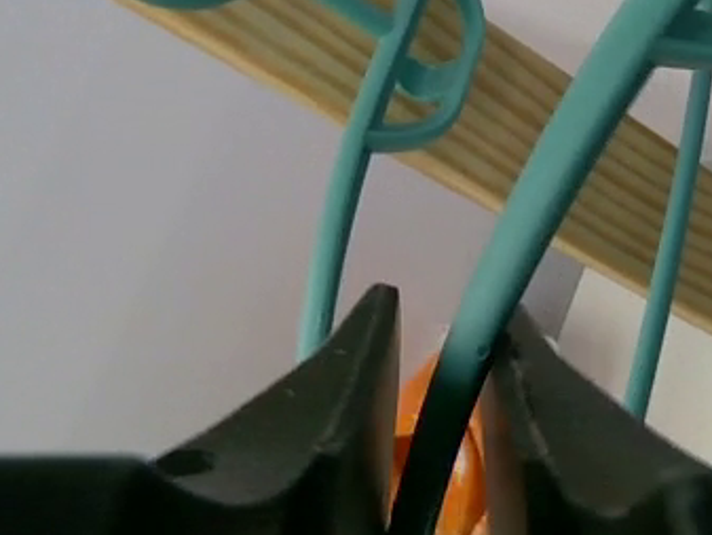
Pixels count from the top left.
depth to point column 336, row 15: 8.4 inches
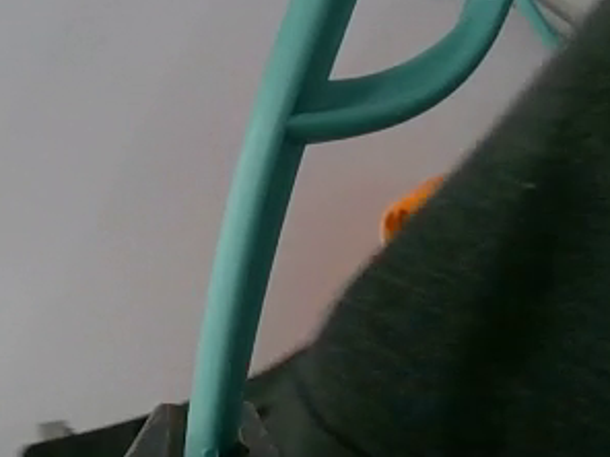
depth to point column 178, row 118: 35.5 inches
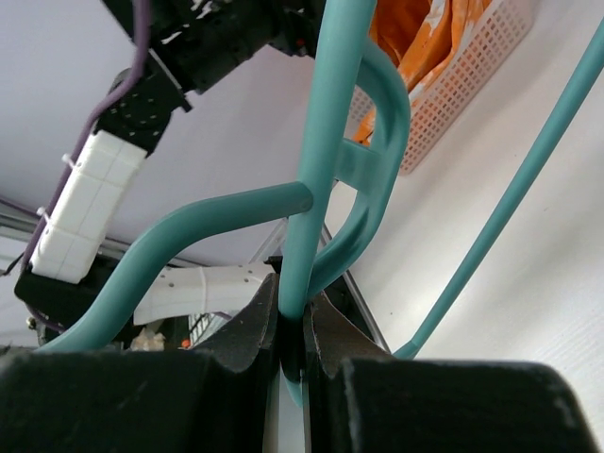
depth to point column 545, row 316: 15.1 inches
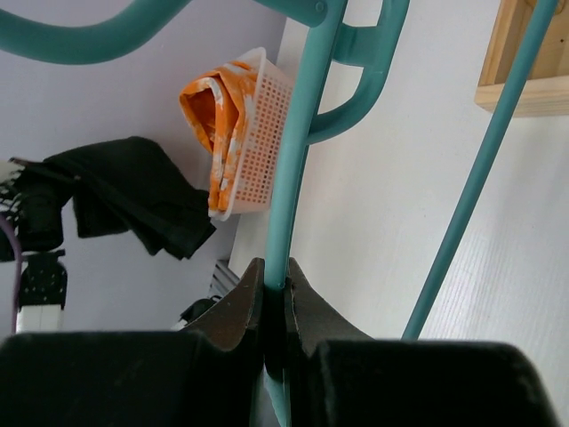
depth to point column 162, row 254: 35.2 inches
